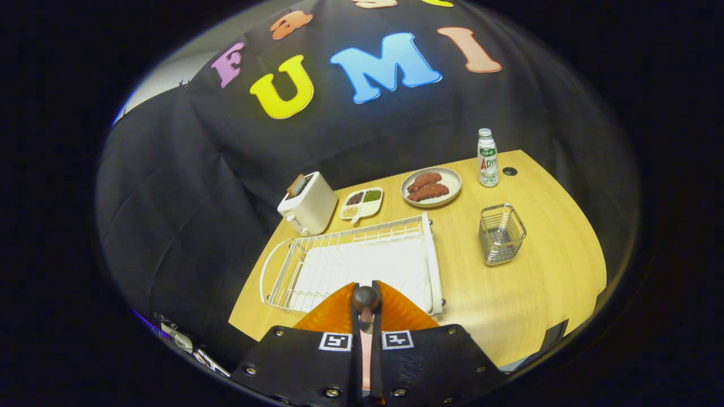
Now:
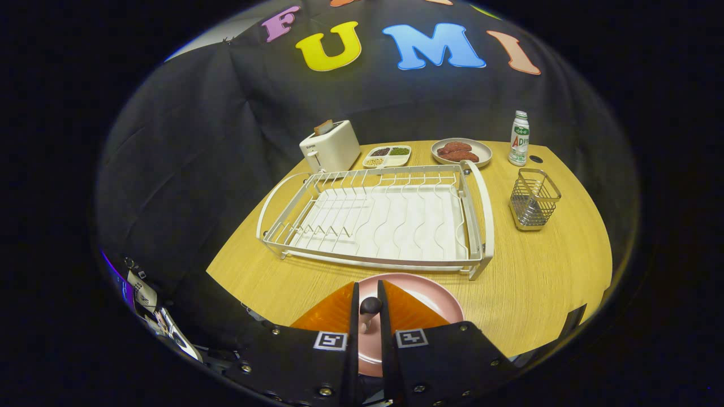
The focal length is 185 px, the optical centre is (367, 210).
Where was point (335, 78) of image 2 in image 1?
[296, 124]
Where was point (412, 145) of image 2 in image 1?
[384, 185]
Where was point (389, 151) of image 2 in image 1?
[363, 197]
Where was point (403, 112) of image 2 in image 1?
[368, 151]
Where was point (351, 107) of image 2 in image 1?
[319, 154]
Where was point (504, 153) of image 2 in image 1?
[475, 175]
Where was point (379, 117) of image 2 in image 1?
[346, 159]
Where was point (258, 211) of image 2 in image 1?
[258, 271]
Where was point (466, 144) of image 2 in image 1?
[436, 173]
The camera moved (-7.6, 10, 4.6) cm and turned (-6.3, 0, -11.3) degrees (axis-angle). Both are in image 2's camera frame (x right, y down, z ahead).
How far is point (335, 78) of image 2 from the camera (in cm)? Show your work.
Match in image 1: (296, 124)
Lens distortion: too large to triangulate
Depth by eye ≈ 55.4 cm
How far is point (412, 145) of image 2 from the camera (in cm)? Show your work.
Match in image 1: (384, 185)
Lens distortion: too large to triangulate
Depth by eye ≈ 66.4 cm
